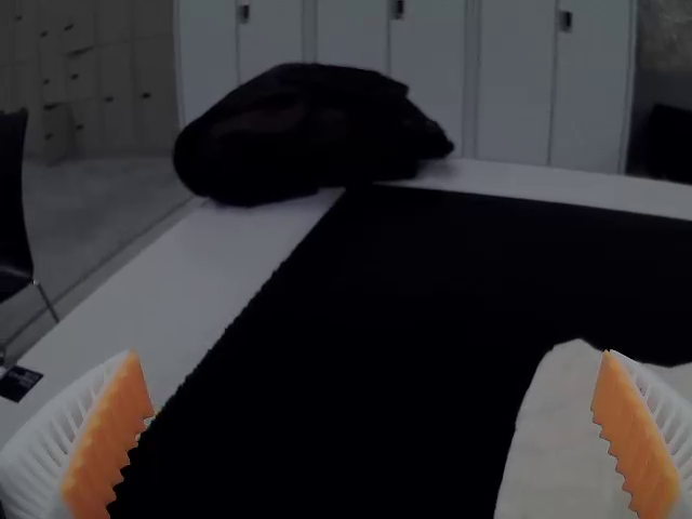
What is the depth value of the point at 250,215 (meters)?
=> Somewhere near 0.831 m.
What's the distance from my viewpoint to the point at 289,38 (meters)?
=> The depth is 3.346 m.
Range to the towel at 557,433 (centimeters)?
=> It's about 39.7 cm away.
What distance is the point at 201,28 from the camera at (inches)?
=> It's roughly 134.0 in from the lens.
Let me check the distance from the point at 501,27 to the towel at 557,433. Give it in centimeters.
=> Best guess: 311.7 cm.
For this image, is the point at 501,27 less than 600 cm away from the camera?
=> Yes
